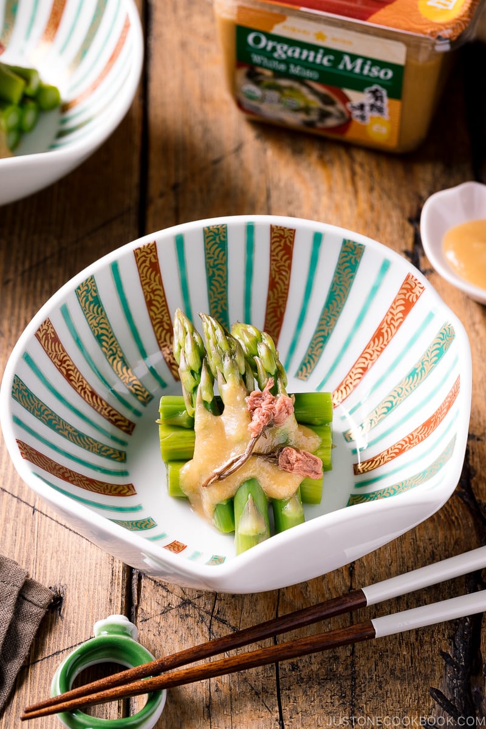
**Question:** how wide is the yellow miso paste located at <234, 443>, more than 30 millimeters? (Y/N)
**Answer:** Y

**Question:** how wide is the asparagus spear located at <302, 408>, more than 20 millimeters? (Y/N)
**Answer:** N

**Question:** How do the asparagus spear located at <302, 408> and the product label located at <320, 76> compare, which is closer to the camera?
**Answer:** The asparagus spear

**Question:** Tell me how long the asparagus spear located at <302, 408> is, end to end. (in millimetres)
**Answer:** 62 millimeters

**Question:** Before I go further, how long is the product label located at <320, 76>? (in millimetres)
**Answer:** 74 millimeters

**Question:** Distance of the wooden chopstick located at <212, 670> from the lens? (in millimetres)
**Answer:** 379 millimeters

